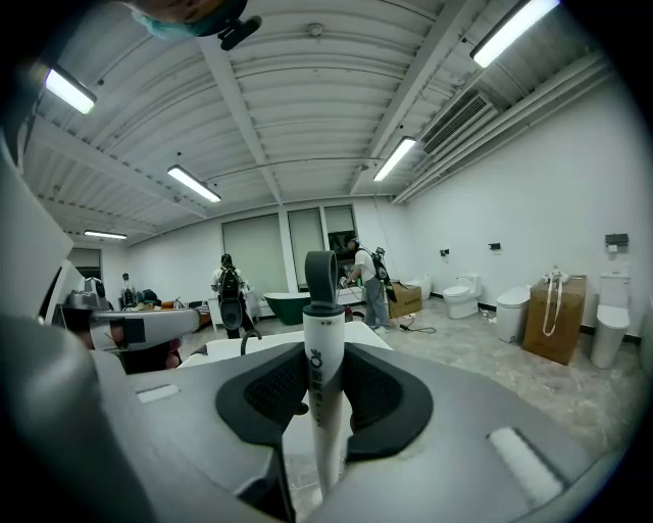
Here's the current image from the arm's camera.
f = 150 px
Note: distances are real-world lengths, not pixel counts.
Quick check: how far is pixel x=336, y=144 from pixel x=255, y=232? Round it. 259cm
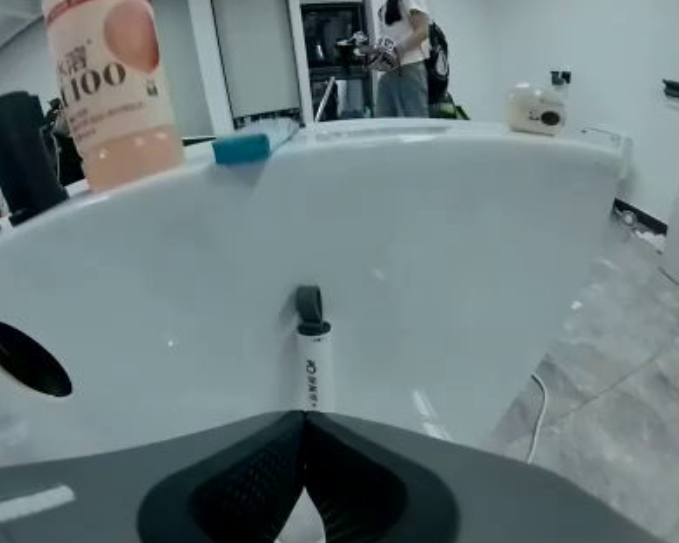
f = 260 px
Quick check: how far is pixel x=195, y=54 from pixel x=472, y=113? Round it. 307cm
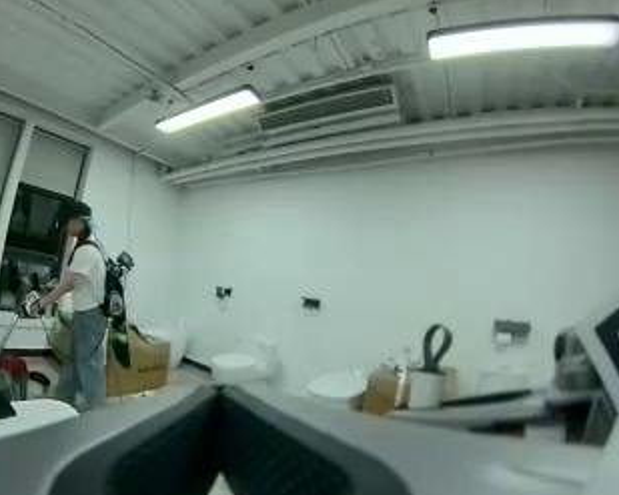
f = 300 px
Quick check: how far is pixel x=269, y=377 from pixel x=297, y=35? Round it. 278cm
